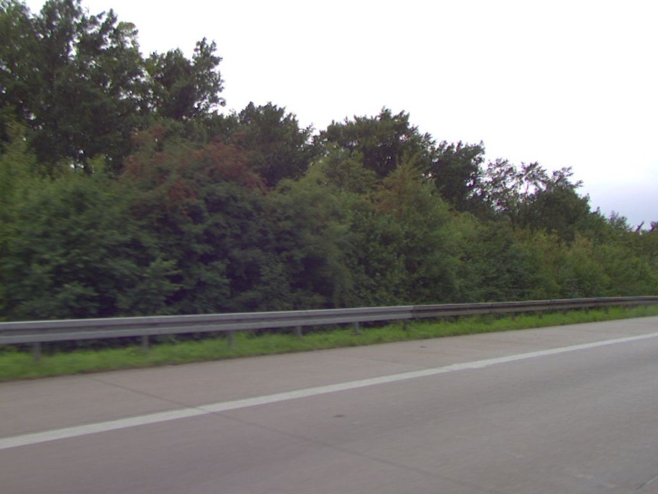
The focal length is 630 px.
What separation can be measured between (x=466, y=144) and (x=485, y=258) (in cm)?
4983

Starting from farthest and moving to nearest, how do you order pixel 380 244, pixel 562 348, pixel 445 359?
pixel 380 244 → pixel 562 348 → pixel 445 359

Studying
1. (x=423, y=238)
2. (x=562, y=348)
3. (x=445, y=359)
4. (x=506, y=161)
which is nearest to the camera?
(x=445, y=359)

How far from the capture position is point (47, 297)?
11897 mm

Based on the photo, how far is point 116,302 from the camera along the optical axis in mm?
12940

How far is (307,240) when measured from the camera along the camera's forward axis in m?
18.9

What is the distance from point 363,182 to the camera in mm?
46814

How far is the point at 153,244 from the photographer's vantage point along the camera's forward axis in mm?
15446

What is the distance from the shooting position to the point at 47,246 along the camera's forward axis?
12593 millimetres

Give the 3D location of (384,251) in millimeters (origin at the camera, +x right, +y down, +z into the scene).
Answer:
(1746, 166, 21176)

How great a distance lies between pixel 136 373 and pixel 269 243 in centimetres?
917

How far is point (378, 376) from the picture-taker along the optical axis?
30.6 feet

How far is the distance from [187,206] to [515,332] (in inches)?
366

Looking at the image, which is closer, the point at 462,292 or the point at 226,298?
the point at 226,298

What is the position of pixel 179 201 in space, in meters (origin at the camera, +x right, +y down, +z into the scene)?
(-3.79, -1.14, 15.65)

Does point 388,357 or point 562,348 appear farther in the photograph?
point 562,348

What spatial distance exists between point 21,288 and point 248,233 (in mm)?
6691

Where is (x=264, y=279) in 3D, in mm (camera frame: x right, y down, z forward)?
(-1731, 830, 16636)

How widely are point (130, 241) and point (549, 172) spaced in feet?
232

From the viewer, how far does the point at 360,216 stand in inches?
863

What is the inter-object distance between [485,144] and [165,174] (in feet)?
195

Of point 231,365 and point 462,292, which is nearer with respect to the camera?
point 231,365

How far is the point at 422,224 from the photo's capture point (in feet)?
74.9
